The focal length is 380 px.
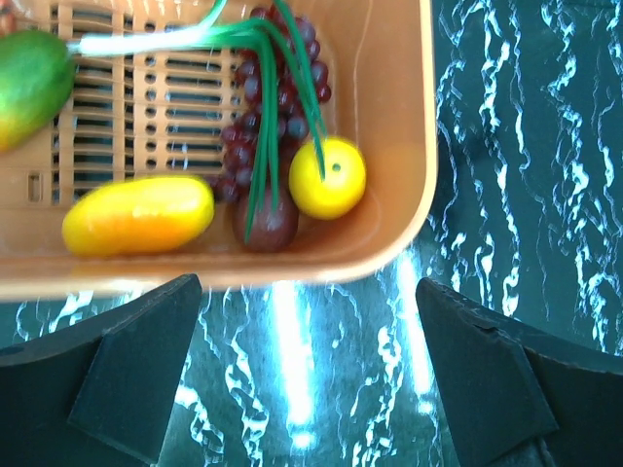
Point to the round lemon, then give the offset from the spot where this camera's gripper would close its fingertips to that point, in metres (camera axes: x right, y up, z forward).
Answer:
(328, 178), offset (0.014, 0.063, 0.134)

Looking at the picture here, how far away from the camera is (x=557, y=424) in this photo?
0.216ft

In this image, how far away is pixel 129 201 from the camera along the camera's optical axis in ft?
0.935

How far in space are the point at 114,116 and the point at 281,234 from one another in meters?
0.186

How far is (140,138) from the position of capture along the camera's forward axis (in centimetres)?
34.3

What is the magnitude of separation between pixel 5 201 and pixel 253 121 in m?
0.217

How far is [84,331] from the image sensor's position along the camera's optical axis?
0.087 meters

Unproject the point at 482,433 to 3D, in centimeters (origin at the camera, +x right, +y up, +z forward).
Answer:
(4.2, -4.9, 9.4)

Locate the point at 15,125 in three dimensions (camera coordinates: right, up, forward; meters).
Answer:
(-0.218, 0.081, 0.274)

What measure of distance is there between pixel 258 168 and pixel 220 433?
0.854 ft

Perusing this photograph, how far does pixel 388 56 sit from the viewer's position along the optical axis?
0.291 m

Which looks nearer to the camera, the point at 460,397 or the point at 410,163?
the point at 460,397

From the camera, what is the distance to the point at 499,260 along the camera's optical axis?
18.21 inches

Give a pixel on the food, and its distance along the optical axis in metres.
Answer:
(282, 117), 0.326 metres

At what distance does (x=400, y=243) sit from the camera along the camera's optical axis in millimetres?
240

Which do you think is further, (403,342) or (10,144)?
(403,342)

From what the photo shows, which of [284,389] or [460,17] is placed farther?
[460,17]

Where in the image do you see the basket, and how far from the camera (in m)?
[389, 229], 0.262 m

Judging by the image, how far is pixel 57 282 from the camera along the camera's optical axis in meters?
0.192

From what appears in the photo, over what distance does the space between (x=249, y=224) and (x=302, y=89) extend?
11.2 cm
